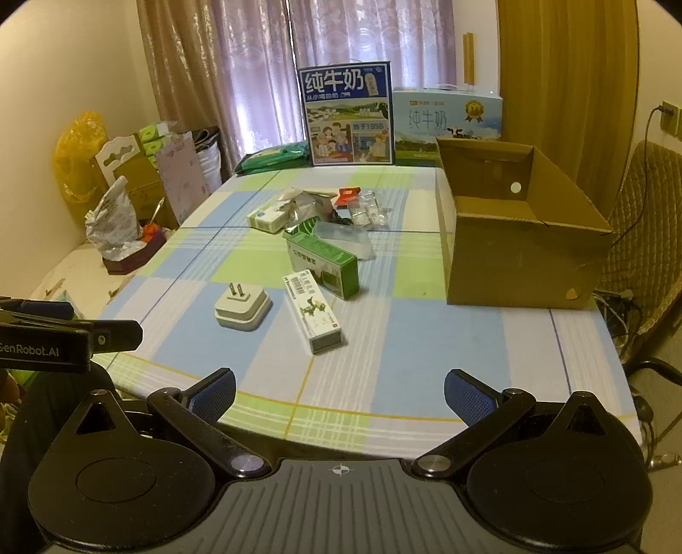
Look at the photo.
can see the green box:
Yes.
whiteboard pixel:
Not in this picture.
pixel of the white plug adapter:
x=242, y=308
open cardboard box position in the image:
x=512, y=230
small white box position in the image:
x=267, y=218
